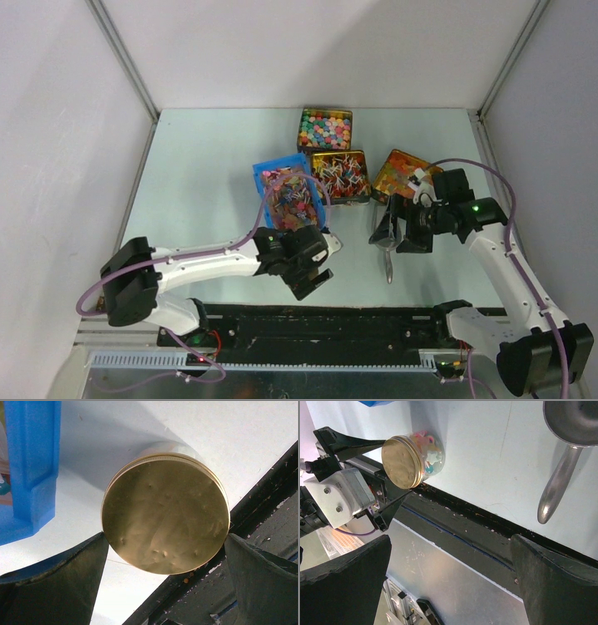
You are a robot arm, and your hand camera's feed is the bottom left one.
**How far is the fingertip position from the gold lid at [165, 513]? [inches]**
approx 1.2 inches

